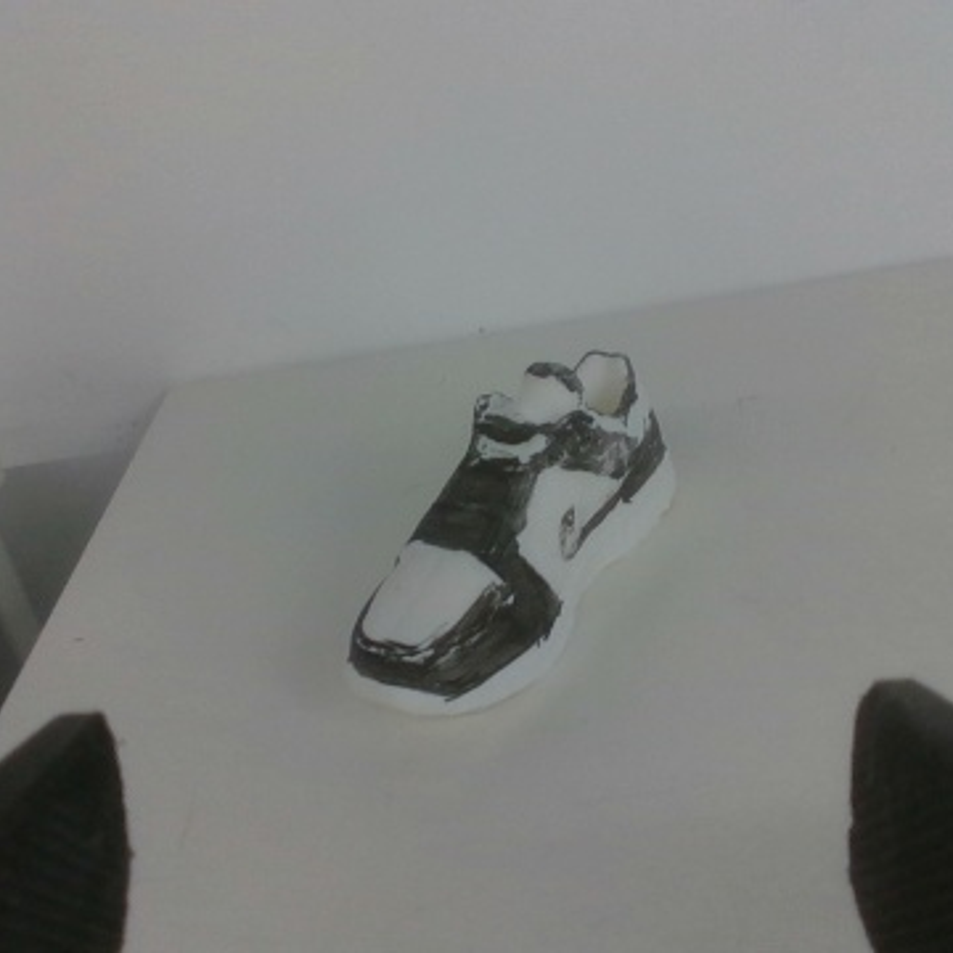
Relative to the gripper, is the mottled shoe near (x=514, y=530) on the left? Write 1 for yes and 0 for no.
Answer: 0
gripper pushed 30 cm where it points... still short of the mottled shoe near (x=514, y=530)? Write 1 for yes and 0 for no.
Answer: 0
